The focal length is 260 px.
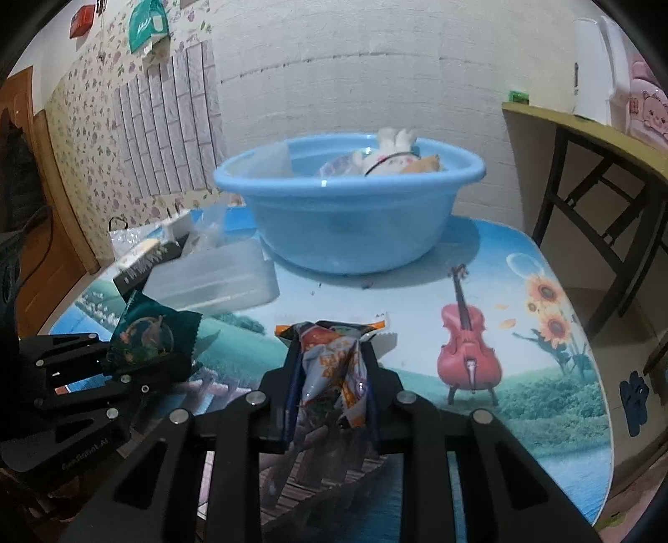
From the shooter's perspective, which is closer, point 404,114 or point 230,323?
point 230,323

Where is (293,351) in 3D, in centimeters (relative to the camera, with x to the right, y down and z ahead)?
(-1.6, 3.0, 10.7)

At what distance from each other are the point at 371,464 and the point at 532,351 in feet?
0.442

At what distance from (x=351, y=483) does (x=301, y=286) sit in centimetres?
15.3

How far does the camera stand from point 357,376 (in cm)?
9.6

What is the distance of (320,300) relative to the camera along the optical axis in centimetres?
19.6

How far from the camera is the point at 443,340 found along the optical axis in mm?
156

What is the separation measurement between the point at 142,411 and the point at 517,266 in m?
0.345

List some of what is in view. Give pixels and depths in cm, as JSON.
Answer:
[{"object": "crinkly orange-and-white snack packet", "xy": [334, 359], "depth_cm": 10.1}, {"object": "picture-print worktop", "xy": [417, 300], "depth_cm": 18.7}]

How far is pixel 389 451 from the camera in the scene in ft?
0.214

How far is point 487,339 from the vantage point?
15.1 centimetres

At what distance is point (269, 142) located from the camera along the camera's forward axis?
719 mm

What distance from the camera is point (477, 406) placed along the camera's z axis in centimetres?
11.5

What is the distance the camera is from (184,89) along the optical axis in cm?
60.2

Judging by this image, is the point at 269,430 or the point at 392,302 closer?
the point at 269,430

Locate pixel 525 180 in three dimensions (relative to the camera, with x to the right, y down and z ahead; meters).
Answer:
(0.624, -0.325, 0.599)

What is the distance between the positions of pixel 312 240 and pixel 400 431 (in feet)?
0.461

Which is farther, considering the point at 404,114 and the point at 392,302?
the point at 404,114
